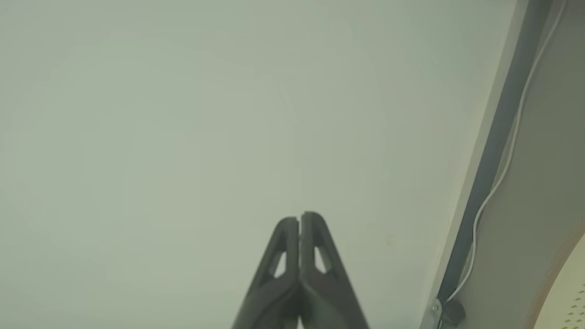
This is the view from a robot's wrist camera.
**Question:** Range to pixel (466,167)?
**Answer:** Looks like 831 mm.

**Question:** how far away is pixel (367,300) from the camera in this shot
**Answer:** Pixel (367,300) sits about 953 mm away.

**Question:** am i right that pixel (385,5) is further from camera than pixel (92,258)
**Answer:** no

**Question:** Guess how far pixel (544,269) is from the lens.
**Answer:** I'd estimate 667 mm.

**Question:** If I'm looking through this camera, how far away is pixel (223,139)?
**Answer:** About 742 mm.

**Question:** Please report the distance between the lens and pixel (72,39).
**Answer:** I'd estimate 640 mm.

